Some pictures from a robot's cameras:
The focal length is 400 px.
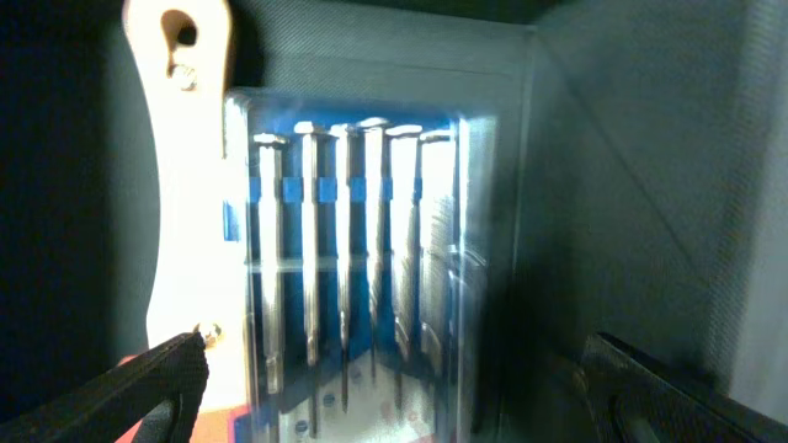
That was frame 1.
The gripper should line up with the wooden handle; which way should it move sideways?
left
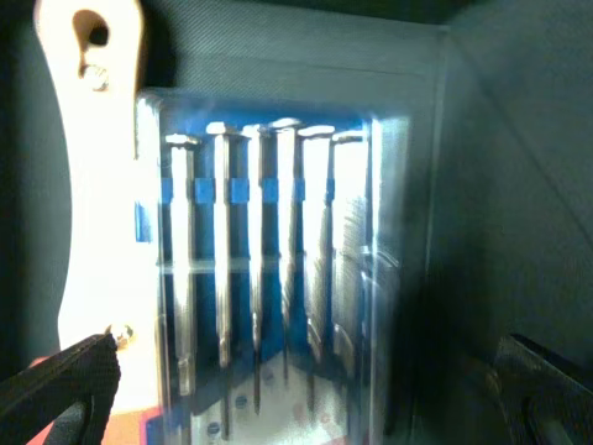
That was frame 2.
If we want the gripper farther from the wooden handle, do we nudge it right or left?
right
